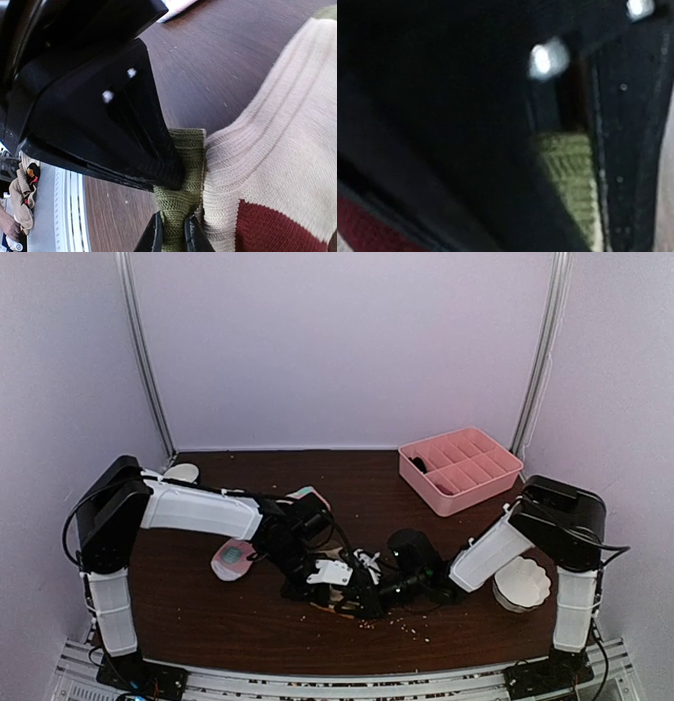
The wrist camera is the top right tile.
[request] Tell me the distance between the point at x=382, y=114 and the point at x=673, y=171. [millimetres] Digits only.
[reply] 85
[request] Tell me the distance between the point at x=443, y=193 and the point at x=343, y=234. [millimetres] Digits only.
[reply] 74
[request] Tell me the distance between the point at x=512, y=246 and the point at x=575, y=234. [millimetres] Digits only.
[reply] 12
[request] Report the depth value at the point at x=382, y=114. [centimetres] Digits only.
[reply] 3.6
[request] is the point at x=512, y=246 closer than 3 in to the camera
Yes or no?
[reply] Yes
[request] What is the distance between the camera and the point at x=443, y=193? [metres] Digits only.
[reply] 0.044
